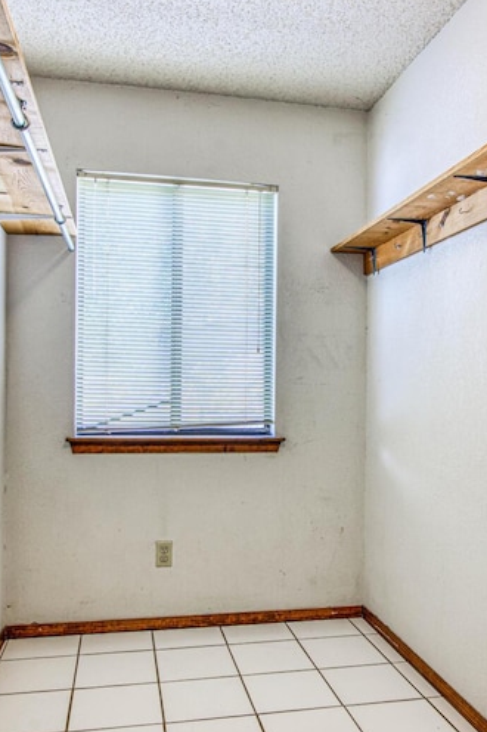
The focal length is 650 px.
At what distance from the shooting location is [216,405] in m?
3.25

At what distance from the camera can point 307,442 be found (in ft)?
10.8

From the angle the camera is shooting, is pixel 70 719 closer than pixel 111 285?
Yes

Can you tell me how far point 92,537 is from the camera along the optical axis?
309 cm

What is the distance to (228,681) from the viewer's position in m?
2.53

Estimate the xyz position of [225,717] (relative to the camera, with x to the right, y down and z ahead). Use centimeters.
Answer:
(-6, 123, 224)

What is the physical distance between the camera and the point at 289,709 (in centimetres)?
230

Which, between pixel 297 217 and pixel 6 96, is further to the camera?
pixel 297 217

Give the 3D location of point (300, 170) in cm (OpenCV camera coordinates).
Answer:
(30, -100, 337)

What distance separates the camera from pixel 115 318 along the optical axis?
10.5ft

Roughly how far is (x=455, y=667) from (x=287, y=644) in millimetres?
816

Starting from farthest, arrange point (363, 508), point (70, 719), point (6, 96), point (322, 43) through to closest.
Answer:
point (363, 508)
point (322, 43)
point (70, 719)
point (6, 96)

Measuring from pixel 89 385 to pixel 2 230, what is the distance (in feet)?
2.60

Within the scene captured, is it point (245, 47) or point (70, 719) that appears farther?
point (245, 47)

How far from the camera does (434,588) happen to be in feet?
8.36

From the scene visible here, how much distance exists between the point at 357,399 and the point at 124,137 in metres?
1.73

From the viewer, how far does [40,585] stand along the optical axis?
3.04 m

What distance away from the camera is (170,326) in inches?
127

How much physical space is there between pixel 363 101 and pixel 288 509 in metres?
2.10

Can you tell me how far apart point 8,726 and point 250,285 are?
2.13 metres

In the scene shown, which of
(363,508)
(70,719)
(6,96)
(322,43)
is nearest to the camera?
(6,96)

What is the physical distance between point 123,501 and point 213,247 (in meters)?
1.32

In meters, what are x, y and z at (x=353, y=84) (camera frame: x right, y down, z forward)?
(0.53, -1.35, 3.17)
